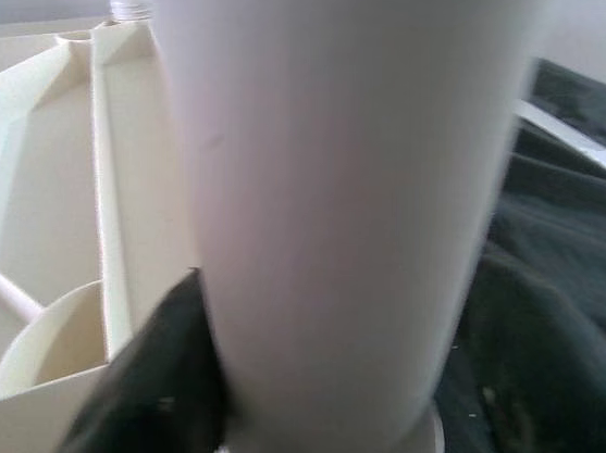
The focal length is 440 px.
Can you estimate how far the point at [406, 326] is from the point at [190, 335]? (Unit: cm) No need to be exact.
Answer: 3 cm
What's the z-distance of the point at [336, 89] from the camera? (Unit: cm) No need to be exact.
Answer: 5 cm
Camera distance of the point at [376, 386]? (Unit: cm) No need to be exact.
Answer: 6 cm
The point at [405, 379] — depth? (Unit: cm) No need to be exact.
Answer: 6 cm
Less than 10 cm between the lens and the point at [291, 430]?
Answer: yep
